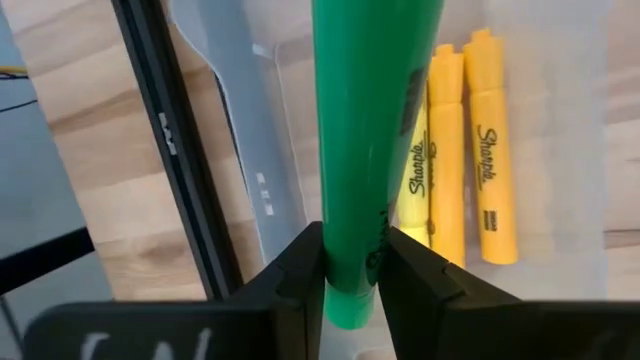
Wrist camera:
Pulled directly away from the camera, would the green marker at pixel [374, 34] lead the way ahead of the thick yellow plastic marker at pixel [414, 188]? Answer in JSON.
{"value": "no"}
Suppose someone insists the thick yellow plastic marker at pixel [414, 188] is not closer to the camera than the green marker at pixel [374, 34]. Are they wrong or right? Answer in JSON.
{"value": "right"}
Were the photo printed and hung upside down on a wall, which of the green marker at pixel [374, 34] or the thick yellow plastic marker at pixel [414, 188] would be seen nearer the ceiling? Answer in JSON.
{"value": "the thick yellow plastic marker"}
